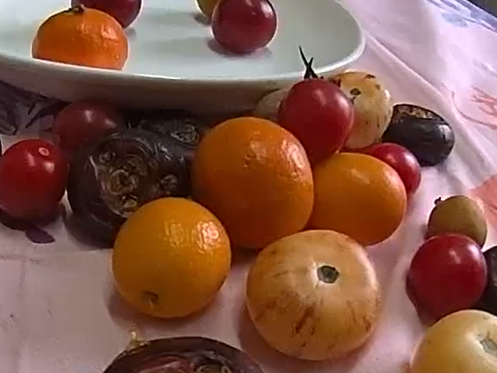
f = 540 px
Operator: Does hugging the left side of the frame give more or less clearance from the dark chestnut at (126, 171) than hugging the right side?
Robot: less
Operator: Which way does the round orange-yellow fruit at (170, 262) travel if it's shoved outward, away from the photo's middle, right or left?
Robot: left
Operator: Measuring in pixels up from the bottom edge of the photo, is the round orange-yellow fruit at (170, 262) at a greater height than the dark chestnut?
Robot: no
